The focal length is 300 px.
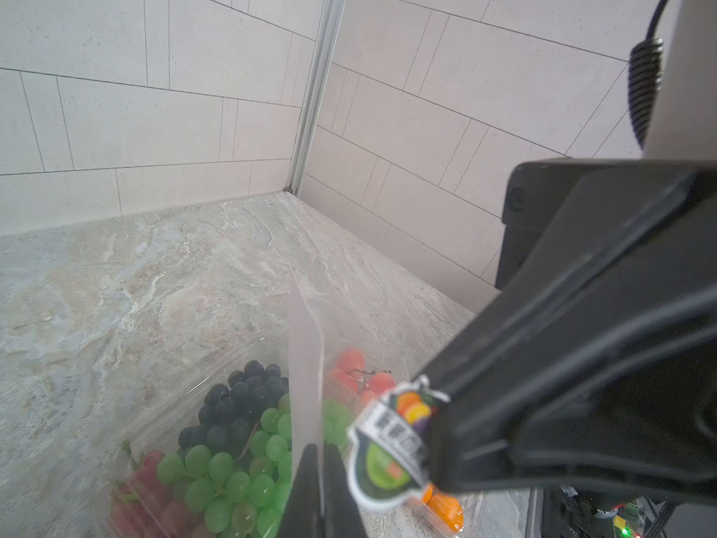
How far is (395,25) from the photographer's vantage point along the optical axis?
628 mm

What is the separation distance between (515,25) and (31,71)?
0.708 metres

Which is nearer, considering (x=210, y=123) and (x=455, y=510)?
(x=455, y=510)

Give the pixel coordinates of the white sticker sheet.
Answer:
(305, 372)

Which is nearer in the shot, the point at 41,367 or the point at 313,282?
the point at 41,367

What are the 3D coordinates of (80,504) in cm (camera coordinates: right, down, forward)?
(-21.5, 17.0, 19.8)

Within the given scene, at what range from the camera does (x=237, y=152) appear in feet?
2.124

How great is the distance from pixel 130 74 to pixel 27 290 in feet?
1.055

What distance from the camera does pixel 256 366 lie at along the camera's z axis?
0.935ft

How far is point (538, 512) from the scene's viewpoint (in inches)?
13.81

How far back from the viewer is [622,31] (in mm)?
498

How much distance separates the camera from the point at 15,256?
0.334 m

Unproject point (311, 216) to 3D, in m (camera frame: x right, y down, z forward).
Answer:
(-0.121, -0.119, 0.736)

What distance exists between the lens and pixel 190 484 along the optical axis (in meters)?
0.198

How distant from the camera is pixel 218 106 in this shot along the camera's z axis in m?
0.560

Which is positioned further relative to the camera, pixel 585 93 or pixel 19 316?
pixel 585 93

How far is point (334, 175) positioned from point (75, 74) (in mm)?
527

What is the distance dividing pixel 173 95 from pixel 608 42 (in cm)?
67.8
